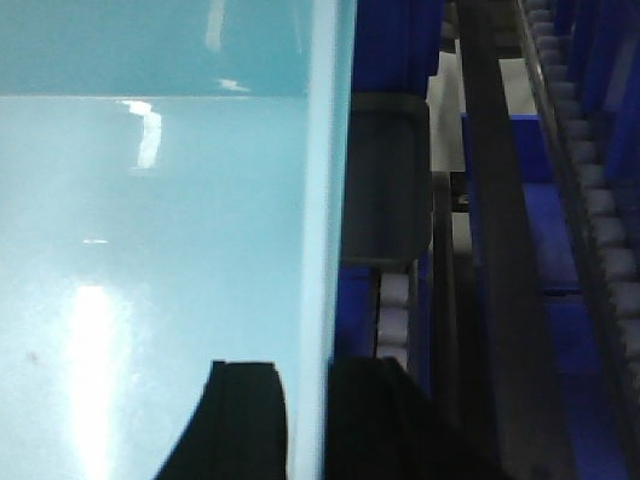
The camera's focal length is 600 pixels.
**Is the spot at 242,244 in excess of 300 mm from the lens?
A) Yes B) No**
B

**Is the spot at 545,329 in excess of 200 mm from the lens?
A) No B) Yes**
B

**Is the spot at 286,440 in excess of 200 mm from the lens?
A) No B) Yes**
A

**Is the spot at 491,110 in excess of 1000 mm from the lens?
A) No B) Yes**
A

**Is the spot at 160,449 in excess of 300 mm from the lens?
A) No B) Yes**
A

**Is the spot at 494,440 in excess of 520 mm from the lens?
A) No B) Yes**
A

